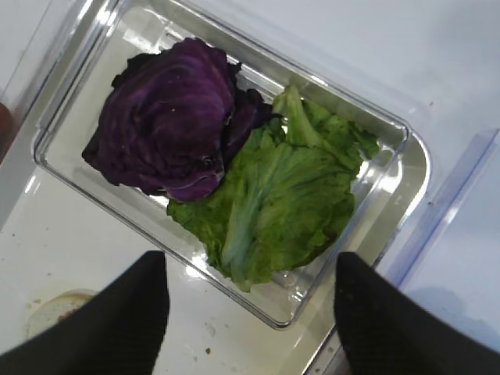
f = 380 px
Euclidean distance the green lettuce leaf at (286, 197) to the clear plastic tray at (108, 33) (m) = 0.181
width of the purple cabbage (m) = 0.099
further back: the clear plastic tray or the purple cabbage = clear plastic tray
